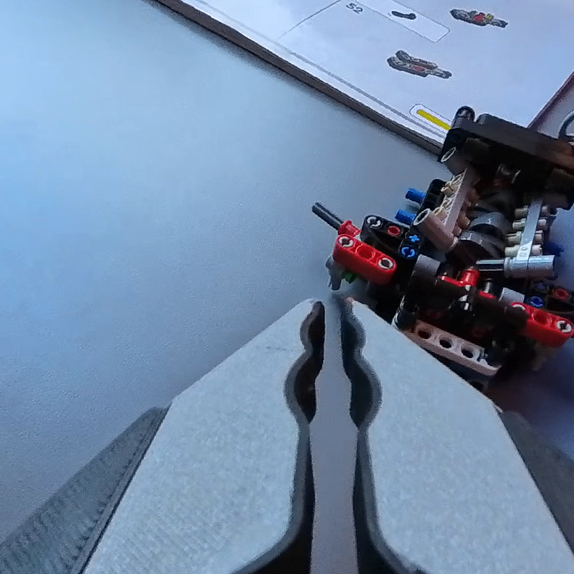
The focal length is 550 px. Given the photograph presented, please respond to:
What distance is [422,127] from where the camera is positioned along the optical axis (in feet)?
0.912

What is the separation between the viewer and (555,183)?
0.656ft

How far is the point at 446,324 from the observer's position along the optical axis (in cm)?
18.6

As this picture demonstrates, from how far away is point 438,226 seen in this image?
19.1cm

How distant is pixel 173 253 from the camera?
22.3 centimetres

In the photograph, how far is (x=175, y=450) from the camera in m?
0.086

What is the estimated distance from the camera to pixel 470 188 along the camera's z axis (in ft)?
0.699

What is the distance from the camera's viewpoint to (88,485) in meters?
0.080

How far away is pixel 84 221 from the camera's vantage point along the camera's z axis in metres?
0.230
